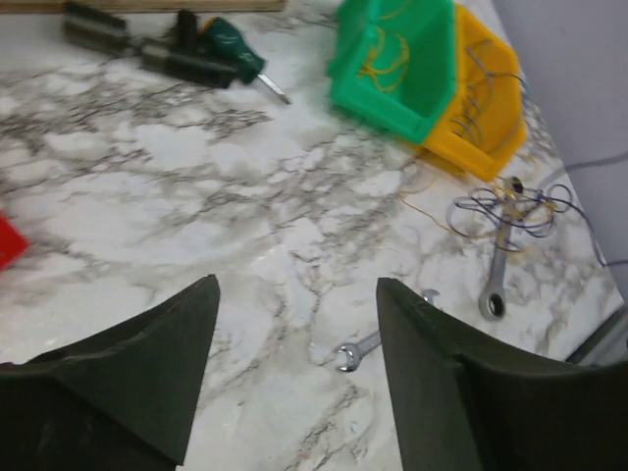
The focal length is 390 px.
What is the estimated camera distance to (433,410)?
85 mm

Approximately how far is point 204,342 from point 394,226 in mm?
317

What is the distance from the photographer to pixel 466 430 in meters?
0.07

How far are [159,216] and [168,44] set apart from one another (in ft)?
0.46

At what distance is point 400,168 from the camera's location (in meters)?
0.45

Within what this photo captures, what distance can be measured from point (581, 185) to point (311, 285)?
59.5 centimetres

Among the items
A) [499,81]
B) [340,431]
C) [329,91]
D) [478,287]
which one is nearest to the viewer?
[340,431]

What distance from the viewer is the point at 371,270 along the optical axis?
382 mm

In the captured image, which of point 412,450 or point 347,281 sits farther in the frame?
point 347,281

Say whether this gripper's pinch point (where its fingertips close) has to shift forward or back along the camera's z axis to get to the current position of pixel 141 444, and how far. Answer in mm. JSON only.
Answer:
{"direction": "back", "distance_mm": 68}

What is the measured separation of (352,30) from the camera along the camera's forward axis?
0.39m

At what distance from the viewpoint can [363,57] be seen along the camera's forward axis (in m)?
0.36

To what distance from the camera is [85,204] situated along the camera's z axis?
26.7 centimetres

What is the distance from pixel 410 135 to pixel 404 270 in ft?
0.49

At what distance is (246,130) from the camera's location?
35.1 cm

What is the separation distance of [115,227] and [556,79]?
2.449ft

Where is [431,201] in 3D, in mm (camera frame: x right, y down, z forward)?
(137, -46, 459)

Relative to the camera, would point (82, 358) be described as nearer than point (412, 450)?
Yes

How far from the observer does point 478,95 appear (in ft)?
1.72

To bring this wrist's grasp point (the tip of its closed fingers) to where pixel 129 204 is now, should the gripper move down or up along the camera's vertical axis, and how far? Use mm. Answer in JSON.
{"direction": "up", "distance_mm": 45}

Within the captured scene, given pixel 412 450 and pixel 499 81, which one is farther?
pixel 499 81

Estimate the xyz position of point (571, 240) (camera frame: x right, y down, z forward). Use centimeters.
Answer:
(41.1, 0.1, 61.3)

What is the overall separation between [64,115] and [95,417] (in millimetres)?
283

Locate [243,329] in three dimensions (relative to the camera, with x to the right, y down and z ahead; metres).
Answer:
(-0.057, 0.070, 0.301)

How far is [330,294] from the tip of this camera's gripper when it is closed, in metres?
0.20

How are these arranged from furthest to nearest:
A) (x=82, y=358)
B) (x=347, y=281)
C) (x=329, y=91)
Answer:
(x=329, y=91)
(x=347, y=281)
(x=82, y=358)

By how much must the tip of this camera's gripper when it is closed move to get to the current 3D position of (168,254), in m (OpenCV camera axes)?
(-0.104, -0.008, 0.137)
